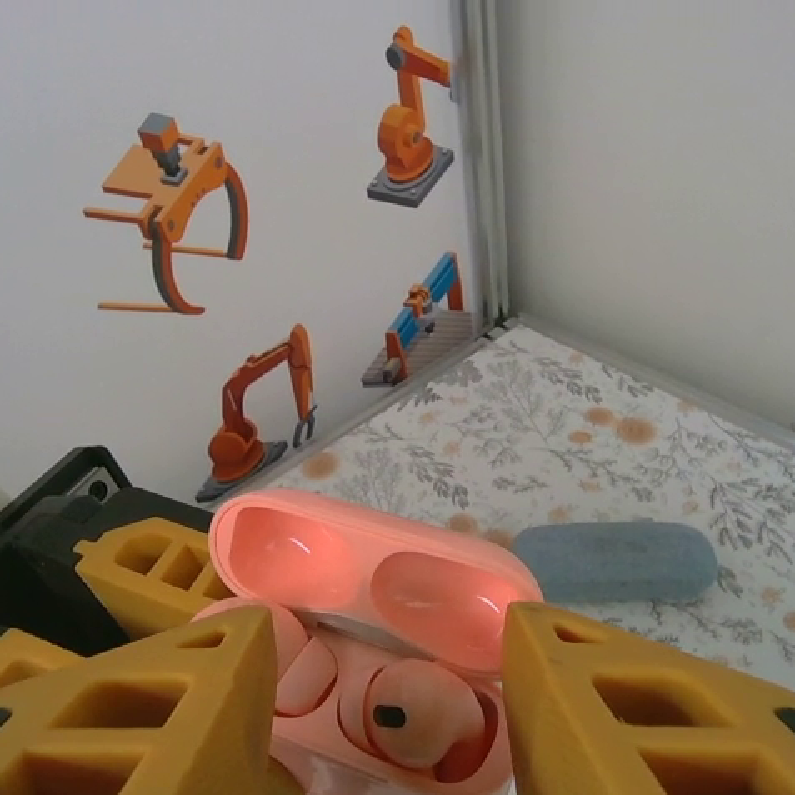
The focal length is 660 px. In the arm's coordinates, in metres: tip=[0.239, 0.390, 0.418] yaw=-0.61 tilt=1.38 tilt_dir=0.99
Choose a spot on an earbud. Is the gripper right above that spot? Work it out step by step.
Earbud: at (307, 665)
Spot straight below the gripper: (402, 684)
Gap right in the image ≈ -0.016 m
Gap up in the image ≈ 0.006 m
Image right, in the arm's axes = (cos(yaw), sin(yaw)) = (cos(-0.61), sin(-0.61)) = (0.820, -0.573)
Image up, in the arm's axes = (-sin(yaw), cos(yaw)) = (0.573, 0.820)
Move = gap right × image right + gap up × image up = -0.016 × (0.820, -0.573) + 0.006 × (0.573, 0.820) = (-0.010, 0.014) m
New position = tip + move = (0.239, 0.390) + (-0.010, 0.014) = (0.229, 0.404) m
Length of the move = √((-0.010)² + 0.014²) = 0.017 m
Lined up (within 0.02 m)? 0.017 < 0.02, so yes
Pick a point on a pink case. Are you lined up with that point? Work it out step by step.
Pink case: at (370, 579)
Spot straight below the gripper: (402, 684)
Gap right in the image ≈ -0.004 m
Gap up in the image ≈ 0.014 m
Image right, in the arm's axes = (cos(yaw), sin(yaw)) = (cos(-0.61), sin(-0.61)) = (0.820, -0.573)
Image up, in the arm's axes = (-sin(yaw), cos(yaw)) = (0.573, 0.820)
Move = gap right × image right + gap up × image up = -0.004 × (0.820, -0.573) + 0.014 × (0.573, 0.820) = (0.005, 0.014) m
New position = tip + move = (0.239, 0.390) + (0.005, 0.014) = (0.244, 0.404) m
Length of the move = √(0.005² + 0.014²) = 0.015 m
Lined up (within 0.02 m)? 0.015 < 0.02, so yes
